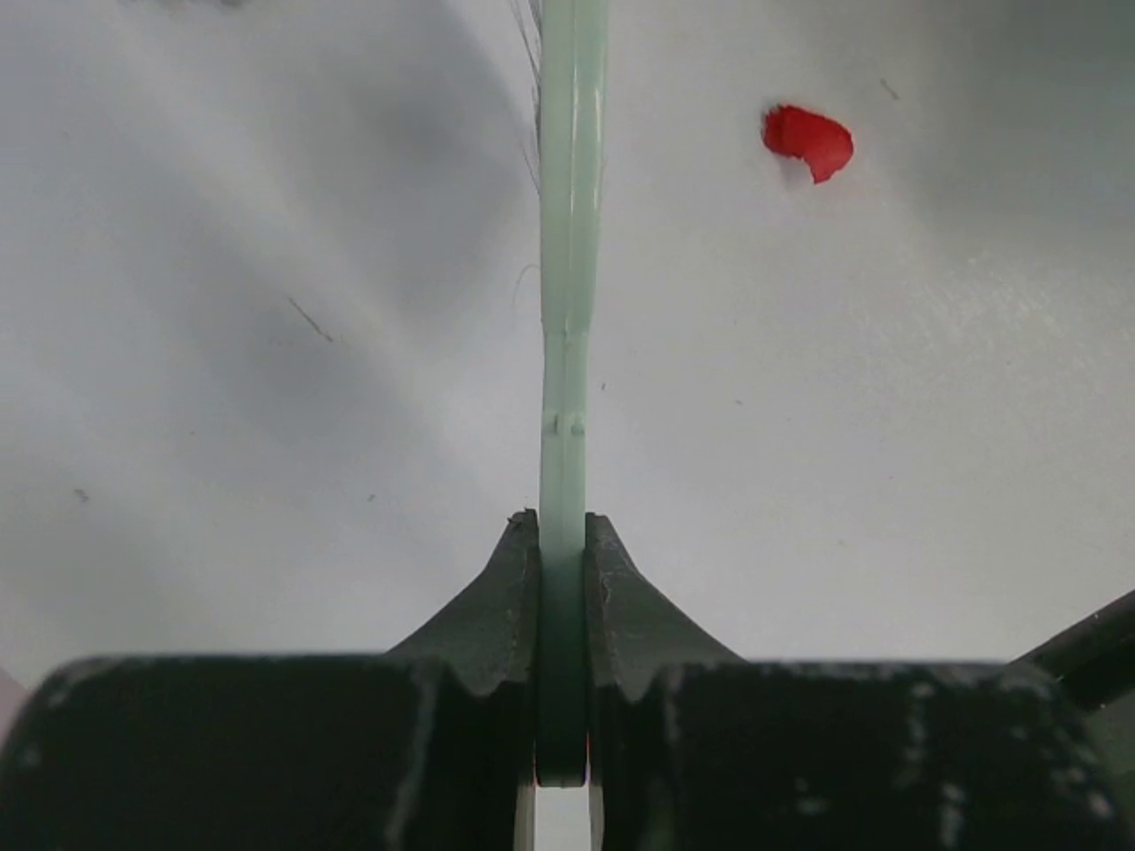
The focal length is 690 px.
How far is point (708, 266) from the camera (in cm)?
26.9
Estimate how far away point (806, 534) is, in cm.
29.7
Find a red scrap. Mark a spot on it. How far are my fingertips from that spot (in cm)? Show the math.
Where the fingertips would meet: at (565, 514), depth ≈ 14.9 cm
Red scrap: at (802, 133), depth ≈ 25.1 cm
Forward = object depth - fingertip depth = 25.1 - 14.9 = 10.2 cm
Right of the fingertips ≈ 8.6 cm
Down from the fingertips ≈ -12.7 cm
Total distance = √(forward² + right² + down²) = √(10.2² + 8.6² + (-12.7)²) = 18.4 cm
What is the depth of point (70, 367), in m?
0.29
